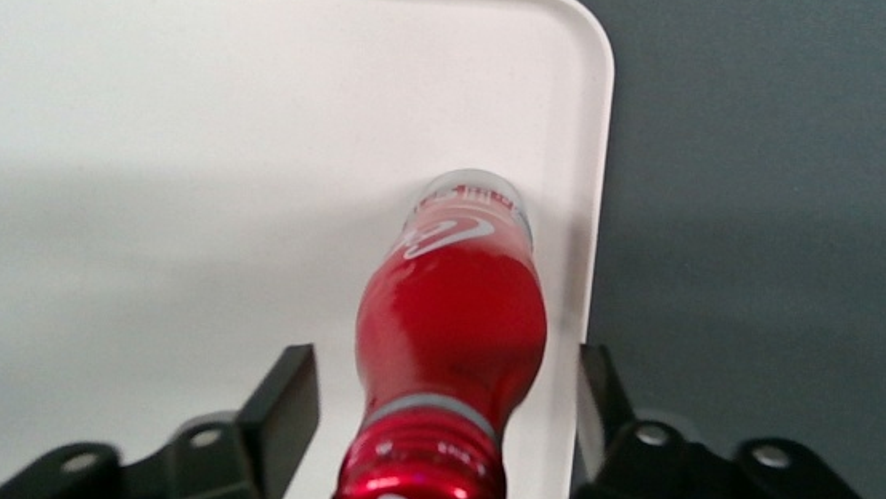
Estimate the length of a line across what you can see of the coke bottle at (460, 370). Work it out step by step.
Actual size ≈ 4.3 cm
Opposite edges: (356, 354), (533, 381)
Apparent size = √((533 − 356)² + (381 − 354)²) = 179 px
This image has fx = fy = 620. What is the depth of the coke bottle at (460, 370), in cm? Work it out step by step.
Depth = focal length × actual size / apparent size = 620 × 4.3 / 179 = 14.9 cm
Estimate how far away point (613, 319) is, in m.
0.285
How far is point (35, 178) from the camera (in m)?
0.275
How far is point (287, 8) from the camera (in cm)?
26.5
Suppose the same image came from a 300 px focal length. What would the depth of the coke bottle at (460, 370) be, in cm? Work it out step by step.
Depth = focal length × actual size / apparent size = 300 × 4.3 / 179 = 7.2 cm
